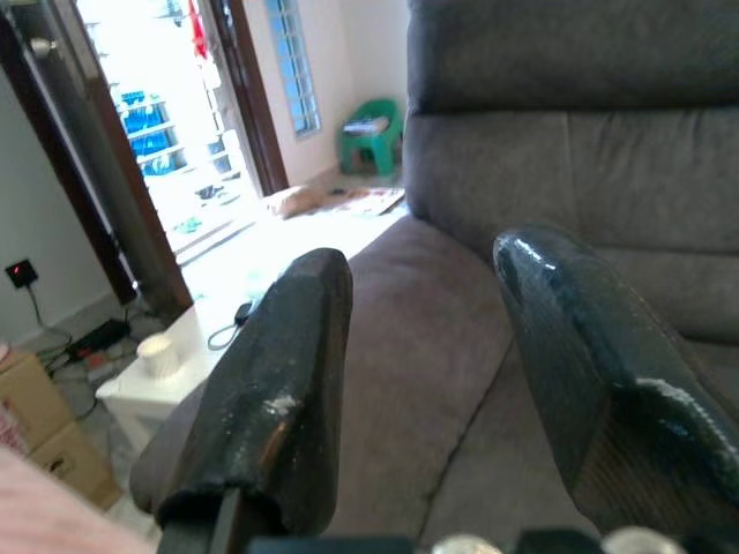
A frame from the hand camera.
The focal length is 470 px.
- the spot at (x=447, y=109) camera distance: 758 mm
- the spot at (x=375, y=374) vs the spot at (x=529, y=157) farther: the spot at (x=529, y=157)
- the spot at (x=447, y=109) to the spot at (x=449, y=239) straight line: 213 mm
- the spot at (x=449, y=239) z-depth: 759 mm
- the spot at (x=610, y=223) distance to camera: 643 mm
